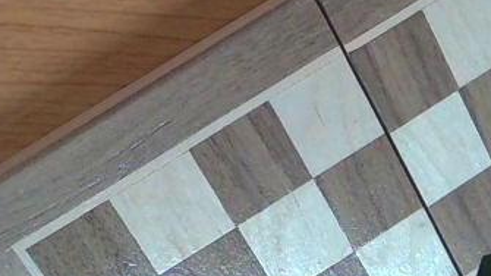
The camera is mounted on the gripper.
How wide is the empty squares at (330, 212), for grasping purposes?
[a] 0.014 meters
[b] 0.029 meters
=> b
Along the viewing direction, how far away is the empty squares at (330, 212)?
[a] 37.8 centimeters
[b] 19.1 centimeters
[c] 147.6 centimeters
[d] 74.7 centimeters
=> b
